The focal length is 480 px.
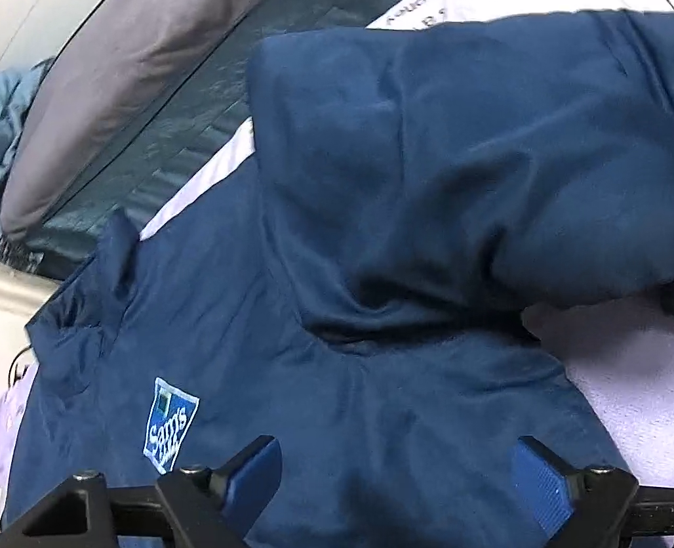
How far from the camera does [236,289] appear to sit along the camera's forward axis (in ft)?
0.785

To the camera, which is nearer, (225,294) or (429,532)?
(429,532)

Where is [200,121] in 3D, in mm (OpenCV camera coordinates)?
(-245, -275, 826)

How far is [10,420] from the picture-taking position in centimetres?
57.1

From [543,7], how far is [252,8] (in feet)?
1.704

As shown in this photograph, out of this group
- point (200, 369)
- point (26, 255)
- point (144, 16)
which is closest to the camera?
point (200, 369)

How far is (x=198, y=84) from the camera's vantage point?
75.1cm

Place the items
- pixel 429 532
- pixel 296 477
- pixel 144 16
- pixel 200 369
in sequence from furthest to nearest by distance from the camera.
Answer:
pixel 144 16 > pixel 200 369 > pixel 296 477 > pixel 429 532

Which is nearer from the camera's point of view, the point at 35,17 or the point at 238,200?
the point at 238,200

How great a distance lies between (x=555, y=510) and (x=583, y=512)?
21 millimetres

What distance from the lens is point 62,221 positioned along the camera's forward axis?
1024 mm

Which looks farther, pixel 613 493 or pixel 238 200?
pixel 238 200

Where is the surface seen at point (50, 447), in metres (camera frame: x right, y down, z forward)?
(-0.261, 0.143, 0.364)

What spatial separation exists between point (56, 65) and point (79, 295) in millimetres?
1142

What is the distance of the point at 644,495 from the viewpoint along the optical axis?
0.075 metres

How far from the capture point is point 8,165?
3.594ft

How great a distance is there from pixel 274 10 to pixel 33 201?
27.73 inches

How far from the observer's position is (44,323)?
15.72 inches

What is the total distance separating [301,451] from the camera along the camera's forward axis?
198 millimetres

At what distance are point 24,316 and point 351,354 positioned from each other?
77.9cm

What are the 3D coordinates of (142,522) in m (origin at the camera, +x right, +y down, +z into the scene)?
(-0.041, 0.048, 0.084)

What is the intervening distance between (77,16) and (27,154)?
1.733 ft

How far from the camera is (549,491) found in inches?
3.58
